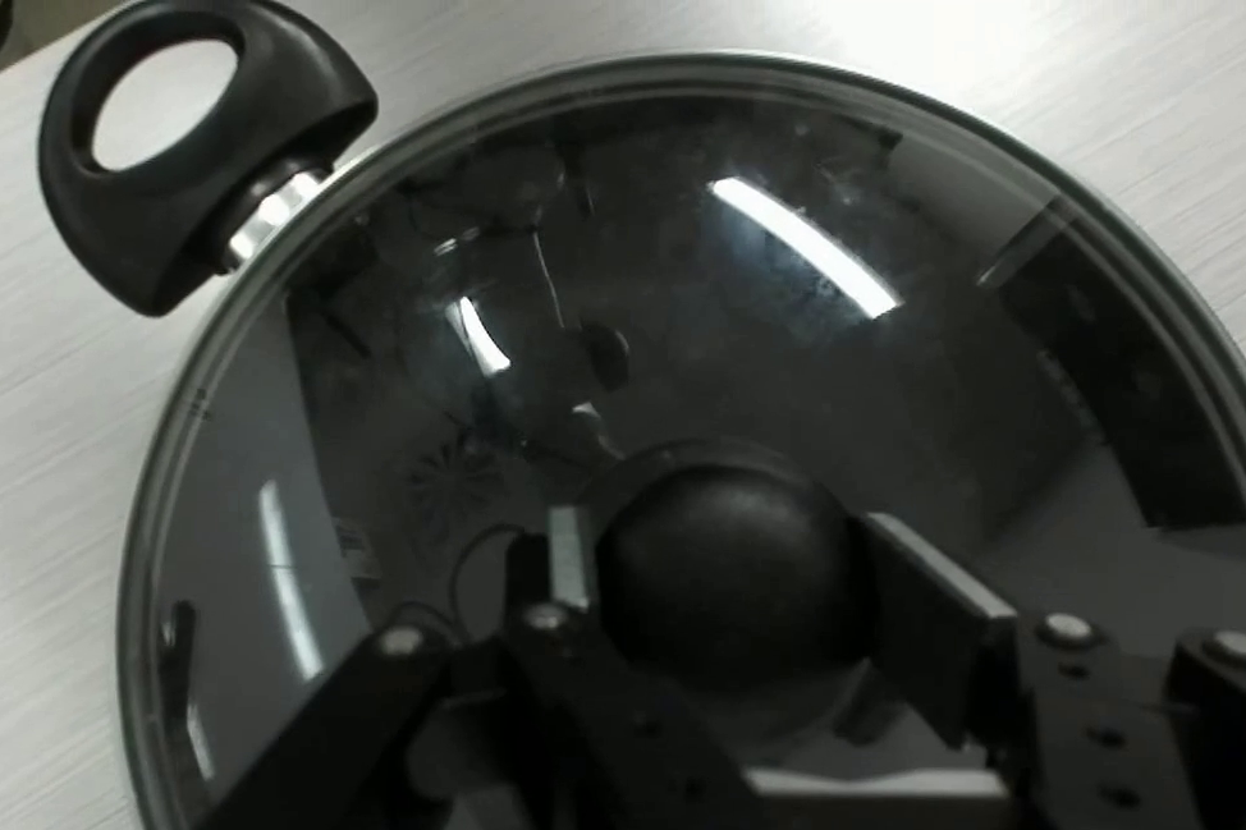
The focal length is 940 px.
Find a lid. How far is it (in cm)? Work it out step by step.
Position in the image: (701, 244)
Opposite edges: (140, 497), (1213, 320)
Apparent size = sqrt((1213 - 140)^2 + (497 - 320)^2) = 1088 px
Real size ≈ 24.0 cm
Depth = focal length * real size / apparent size = 940 * 24.0 / 1088 = 20.7 cm
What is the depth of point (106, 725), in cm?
30.6
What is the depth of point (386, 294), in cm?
22.2
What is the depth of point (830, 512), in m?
0.160
